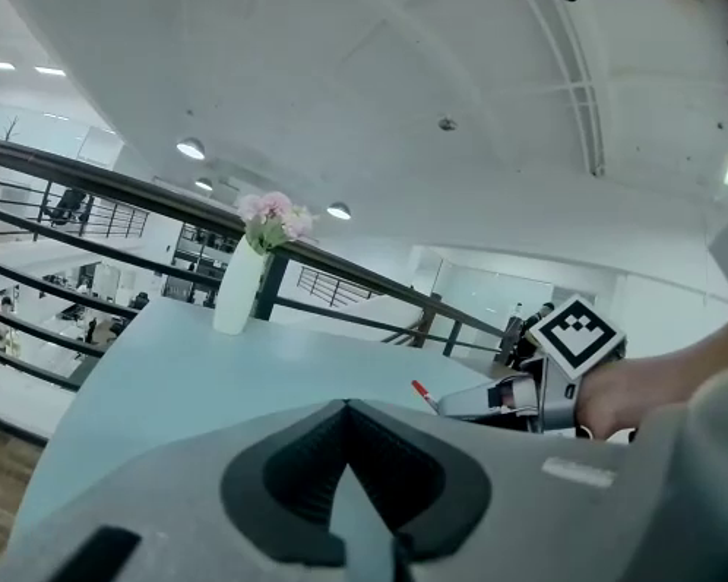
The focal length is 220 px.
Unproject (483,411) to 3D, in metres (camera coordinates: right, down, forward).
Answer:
(0.121, 0.119, 0.197)

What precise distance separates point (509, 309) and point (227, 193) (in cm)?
767.9

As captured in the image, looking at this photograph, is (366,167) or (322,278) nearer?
(366,167)

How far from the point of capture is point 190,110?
281.8cm

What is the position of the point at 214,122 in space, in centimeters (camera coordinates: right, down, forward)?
(-293.0, -347.5, 330.3)

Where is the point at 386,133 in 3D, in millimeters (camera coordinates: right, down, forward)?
(416, -2567, 3250)

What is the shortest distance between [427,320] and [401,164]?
9.673ft

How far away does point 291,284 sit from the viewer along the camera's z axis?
789.7 centimetres

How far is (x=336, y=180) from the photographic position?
5.138 metres

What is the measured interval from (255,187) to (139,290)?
4.805m

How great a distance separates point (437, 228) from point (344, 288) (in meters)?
3.126

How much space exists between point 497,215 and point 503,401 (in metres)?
3.921

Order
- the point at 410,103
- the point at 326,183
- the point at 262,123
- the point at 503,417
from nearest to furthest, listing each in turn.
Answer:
the point at 503,417
the point at 410,103
the point at 262,123
the point at 326,183

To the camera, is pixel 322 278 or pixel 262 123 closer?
pixel 262 123

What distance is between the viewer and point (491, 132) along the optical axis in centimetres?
253.6

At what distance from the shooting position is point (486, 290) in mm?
5035

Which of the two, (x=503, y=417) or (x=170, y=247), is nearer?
(x=503, y=417)

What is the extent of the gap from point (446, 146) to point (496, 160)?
0.809 m

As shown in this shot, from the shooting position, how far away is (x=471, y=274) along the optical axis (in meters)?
5.387

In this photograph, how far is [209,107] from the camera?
2.861 m

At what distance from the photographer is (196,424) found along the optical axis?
0.569 feet

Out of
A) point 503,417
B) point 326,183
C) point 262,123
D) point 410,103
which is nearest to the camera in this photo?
point 503,417

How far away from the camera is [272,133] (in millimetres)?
3727
